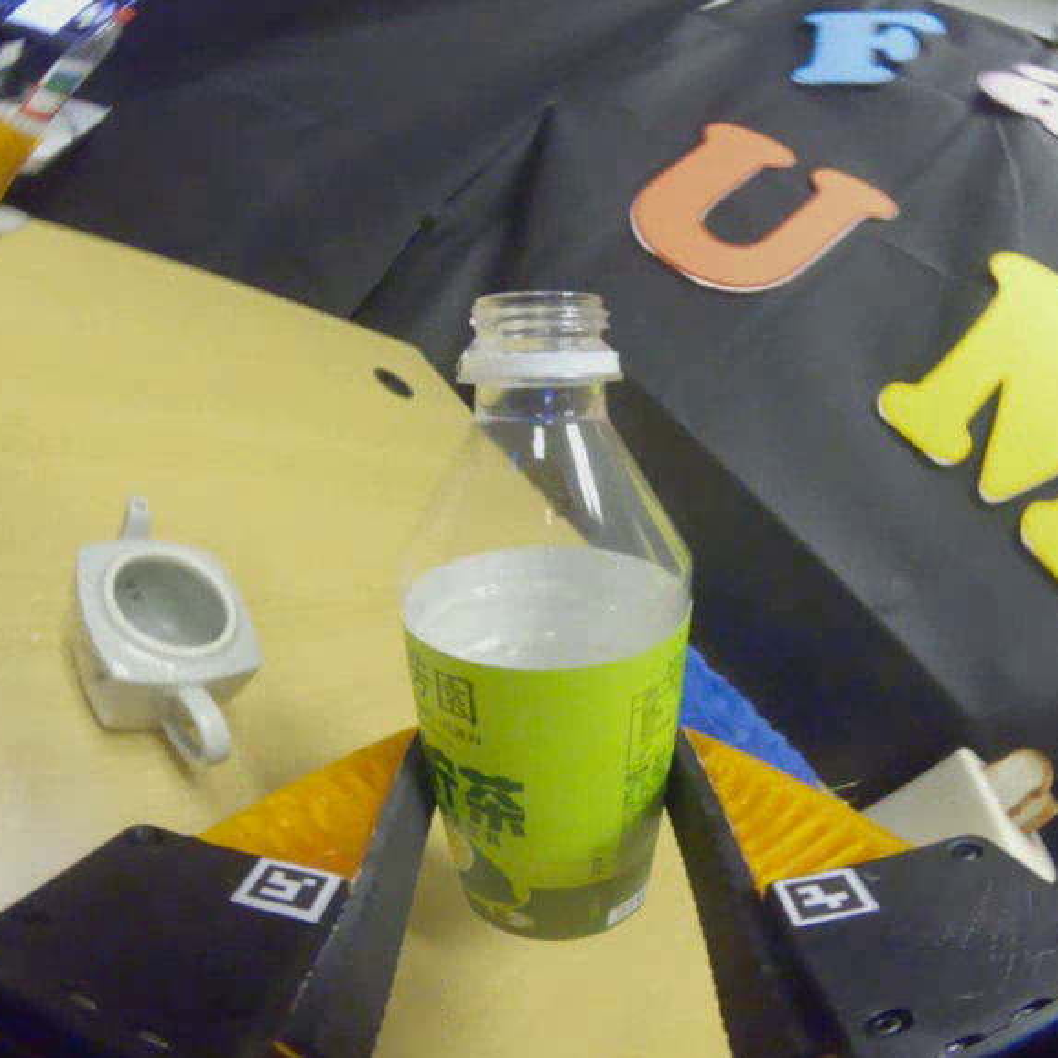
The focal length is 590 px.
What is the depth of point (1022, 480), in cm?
44.1
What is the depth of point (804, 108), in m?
0.665
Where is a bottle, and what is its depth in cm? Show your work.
Pixel: (546, 555)
Edges: (405, 621), (688, 609)
Span in pixels = √((688 - 405)² + (621 - 609)²) = 283 px
Actual span ≈ 5.6 cm
Distance = focal length · actual span / span in pixels = 590 · 5.6 / 283 = 11.7 cm
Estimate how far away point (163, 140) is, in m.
0.671
